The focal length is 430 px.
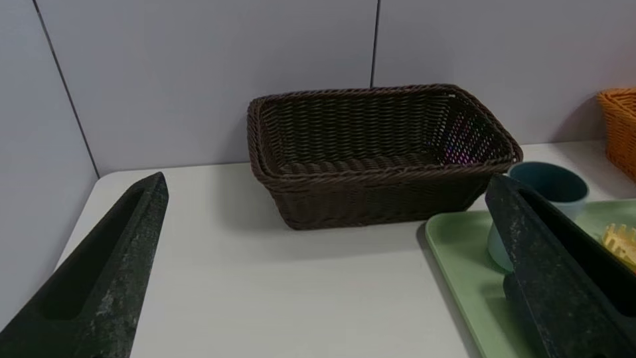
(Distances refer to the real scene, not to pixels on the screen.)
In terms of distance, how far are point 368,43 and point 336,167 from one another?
0.17m

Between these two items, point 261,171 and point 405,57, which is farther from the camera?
point 405,57

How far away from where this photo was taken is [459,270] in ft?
1.53

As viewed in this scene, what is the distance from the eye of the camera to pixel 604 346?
0.08 metres

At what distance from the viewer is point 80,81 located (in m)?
0.54

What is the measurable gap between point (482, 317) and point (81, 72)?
0.55 m

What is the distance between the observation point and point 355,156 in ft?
2.06

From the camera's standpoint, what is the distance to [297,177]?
1.432 feet

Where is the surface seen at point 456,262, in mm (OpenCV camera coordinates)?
(150, 91, 474)

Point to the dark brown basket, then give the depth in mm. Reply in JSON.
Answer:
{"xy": [372, 153], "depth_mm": 630}

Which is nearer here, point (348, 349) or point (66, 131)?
point (348, 349)

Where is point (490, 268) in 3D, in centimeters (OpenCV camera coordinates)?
(18.4, 9.6, 46.7)

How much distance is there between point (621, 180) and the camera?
0.61 m

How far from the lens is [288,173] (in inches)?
23.36

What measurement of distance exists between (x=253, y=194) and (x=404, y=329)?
26.8 cm

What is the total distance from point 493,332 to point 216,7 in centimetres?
46.2

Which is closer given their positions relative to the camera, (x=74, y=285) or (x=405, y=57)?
(x=74, y=285)

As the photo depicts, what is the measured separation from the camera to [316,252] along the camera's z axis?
1.593 ft
